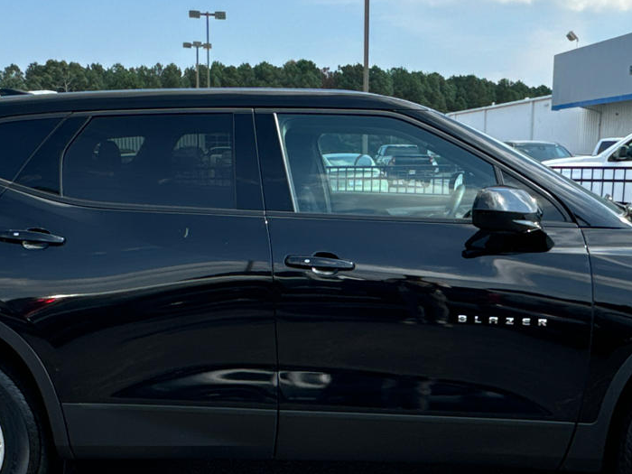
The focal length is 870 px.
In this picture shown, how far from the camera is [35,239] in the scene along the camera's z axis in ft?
11.5

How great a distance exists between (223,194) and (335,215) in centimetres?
46

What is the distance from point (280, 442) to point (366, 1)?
2122cm

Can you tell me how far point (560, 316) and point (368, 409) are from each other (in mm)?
818

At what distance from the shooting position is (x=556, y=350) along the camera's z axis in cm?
323

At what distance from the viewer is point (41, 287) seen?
3.43 metres

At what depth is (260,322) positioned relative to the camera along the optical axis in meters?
3.33

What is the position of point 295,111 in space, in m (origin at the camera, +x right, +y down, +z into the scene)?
(-0.08, -0.51, 3.60)

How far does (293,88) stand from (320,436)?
146cm

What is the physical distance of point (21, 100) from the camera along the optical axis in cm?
380

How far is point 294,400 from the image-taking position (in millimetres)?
3358

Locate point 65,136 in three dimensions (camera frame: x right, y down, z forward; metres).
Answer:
(-1.02, -0.40, 3.68)

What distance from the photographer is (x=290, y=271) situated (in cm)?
332

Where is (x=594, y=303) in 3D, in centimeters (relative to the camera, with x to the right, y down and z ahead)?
(106, 25, 322)

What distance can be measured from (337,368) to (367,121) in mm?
1007

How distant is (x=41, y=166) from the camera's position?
364 cm

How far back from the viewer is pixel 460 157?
346cm

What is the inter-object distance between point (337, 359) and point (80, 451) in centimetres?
114
